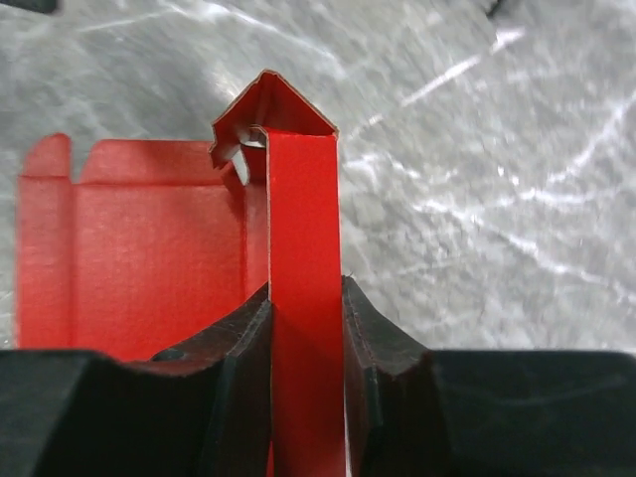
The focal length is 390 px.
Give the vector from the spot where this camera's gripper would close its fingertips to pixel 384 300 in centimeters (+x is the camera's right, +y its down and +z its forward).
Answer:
(4.0, 1.9, 8.0)

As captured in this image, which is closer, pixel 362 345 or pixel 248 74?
pixel 362 345

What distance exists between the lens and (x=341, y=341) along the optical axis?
116 millimetres

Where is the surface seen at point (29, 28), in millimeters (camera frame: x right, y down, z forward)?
(-179, -126, 234)

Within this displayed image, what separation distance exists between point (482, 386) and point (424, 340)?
0.21 meters

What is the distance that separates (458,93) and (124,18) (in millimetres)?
213

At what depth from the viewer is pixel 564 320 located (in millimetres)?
235

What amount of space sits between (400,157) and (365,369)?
19.5 cm

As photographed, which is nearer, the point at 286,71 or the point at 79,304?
the point at 79,304

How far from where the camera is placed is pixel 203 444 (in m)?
0.06

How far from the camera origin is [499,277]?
23.6cm

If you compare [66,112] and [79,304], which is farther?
[66,112]

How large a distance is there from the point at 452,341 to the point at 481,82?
163 mm

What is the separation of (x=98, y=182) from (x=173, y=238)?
5.2cm

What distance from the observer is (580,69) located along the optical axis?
0.835ft

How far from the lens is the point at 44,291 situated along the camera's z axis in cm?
19.0

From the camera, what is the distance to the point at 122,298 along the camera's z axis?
0.19 meters

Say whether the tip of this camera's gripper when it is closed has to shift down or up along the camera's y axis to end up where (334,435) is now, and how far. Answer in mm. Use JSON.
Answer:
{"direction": "down", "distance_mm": 41}

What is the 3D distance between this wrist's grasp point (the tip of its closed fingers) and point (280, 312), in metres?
0.04

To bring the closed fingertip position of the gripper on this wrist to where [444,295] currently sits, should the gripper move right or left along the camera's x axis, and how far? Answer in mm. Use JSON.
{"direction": "right", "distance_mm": 76}

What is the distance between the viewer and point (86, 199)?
20.4cm

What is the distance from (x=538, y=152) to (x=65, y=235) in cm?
27.7

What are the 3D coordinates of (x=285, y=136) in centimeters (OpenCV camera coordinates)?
(-1.2, -3.0, 11.7)

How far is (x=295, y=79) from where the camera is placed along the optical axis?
0.791ft

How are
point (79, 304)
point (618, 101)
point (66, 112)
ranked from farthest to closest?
1. point (618, 101)
2. point (66, 112)
3. point (79, 304)

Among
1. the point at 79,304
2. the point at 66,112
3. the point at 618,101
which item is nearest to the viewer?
the point at 79,304

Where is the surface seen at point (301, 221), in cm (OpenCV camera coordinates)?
(-0.7, -0.5, 11.6)
